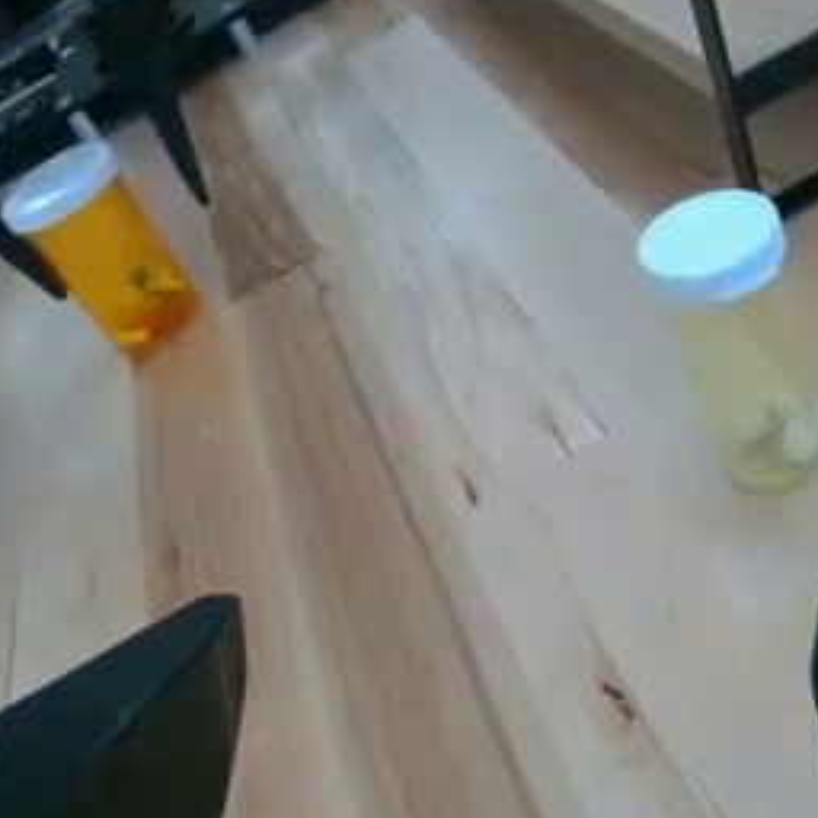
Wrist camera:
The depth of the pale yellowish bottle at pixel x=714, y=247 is 189 millimeters.
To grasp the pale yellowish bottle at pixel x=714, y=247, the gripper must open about 23 millimeters.
